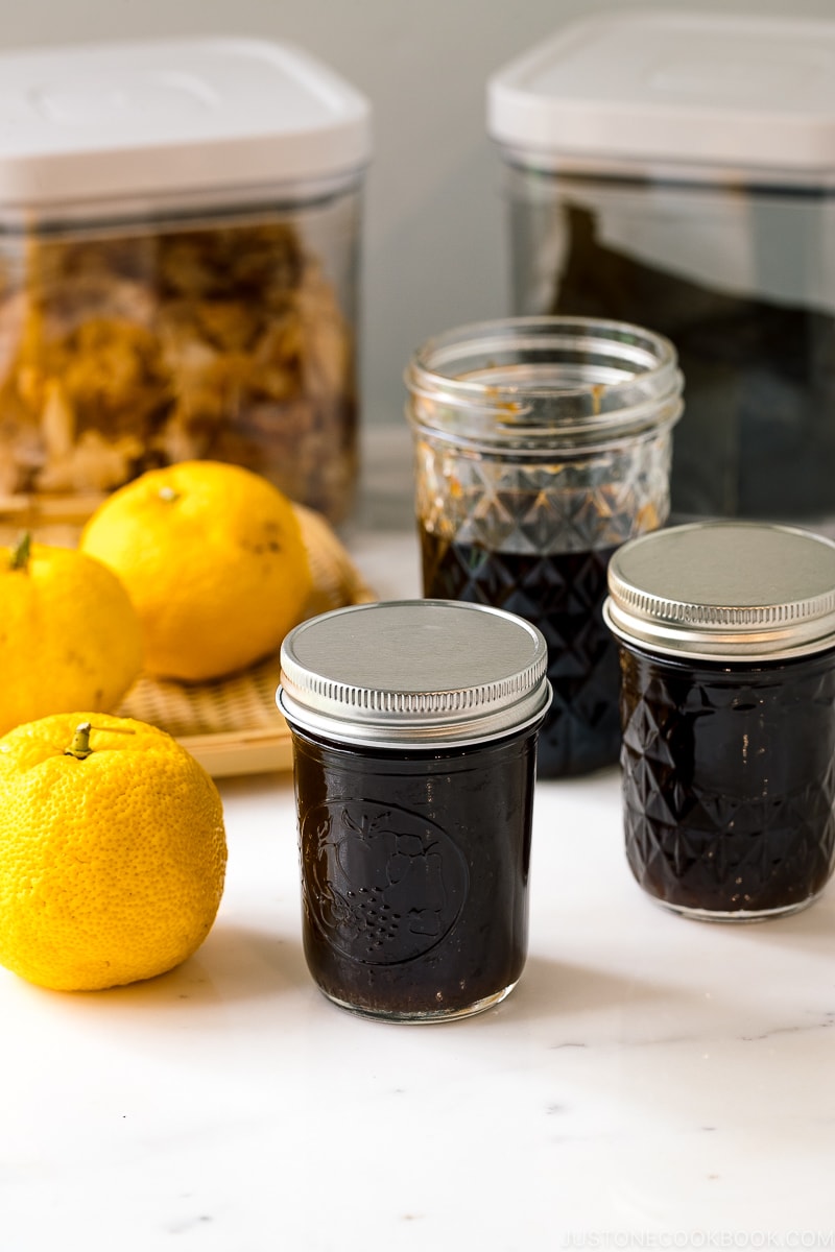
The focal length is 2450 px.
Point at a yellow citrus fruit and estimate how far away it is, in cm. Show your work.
Location: (203, 566)
Edges: (143, 476), (265, 653)
Size in the image = √((265 − 143)² + (653 − 476)²) = 215 px
Real size ≈ 7.2 cm
Distance = focal length × real size / size in the image = 2450 × 7.2 / 215 = 82.0 cm
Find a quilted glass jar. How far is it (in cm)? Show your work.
Location: (546, 489)
Edges: (531, 320), (565, 771)
Size in the image = √((565 − 531)² + (771 − 320)²) = 452 px
Real size ≈ 14.2 cm
Distance = focal length × real size / size in the image = 2450 × 14.2 / 452 = 77.0 cm
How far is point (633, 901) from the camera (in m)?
0.718
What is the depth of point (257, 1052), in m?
0.655
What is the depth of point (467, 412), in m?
0.758
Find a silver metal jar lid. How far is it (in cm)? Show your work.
Location: (414, 672)
Edges: (282, 675), (545, 672)
Size in the image = √((545 − 282)² + (675 − 672)²) = 263 px
Real size ≈ 6.9 cm
Distance = focal length × real size / size in the image = 2450 × 6.9 / 263 = 64.3 cm
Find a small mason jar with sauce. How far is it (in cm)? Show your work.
Location: (413, 802)
Edges: (413, 603), (418, 1020)
Size in the image = √((418 − 413)² + (1020 − 603)²) = 417 px
Real size ≈ 11.0 cm
Distance = focal length × real size / size in the image = 2450 × 11.0 / 417 = 64.6 cm
